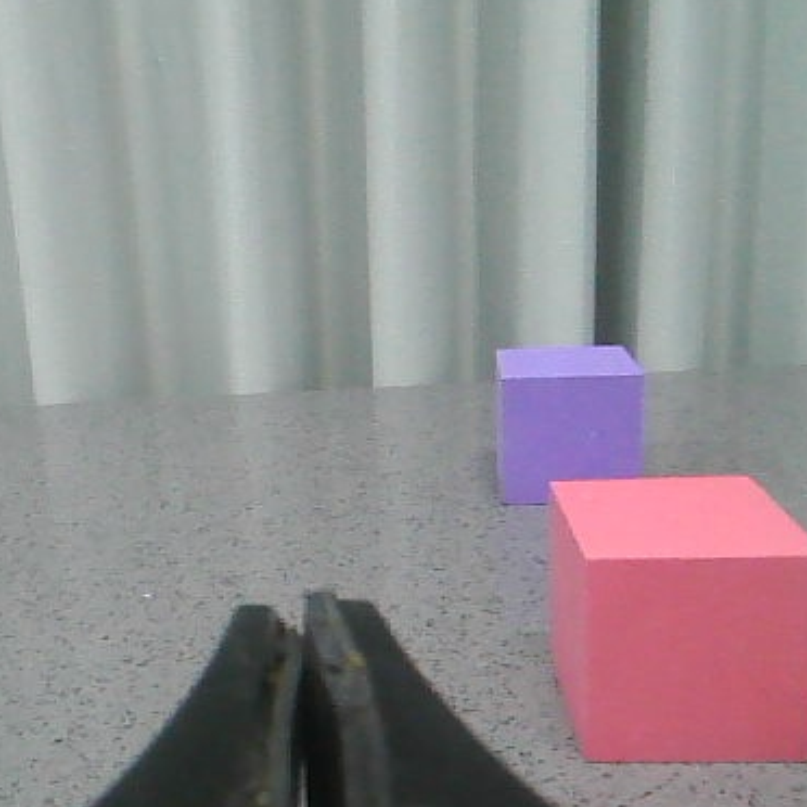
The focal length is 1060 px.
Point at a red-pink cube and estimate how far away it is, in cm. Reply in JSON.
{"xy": [684, 575], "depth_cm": 27.5}
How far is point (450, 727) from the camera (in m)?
0.086
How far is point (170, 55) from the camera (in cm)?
67.9
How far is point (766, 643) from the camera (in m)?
0.278
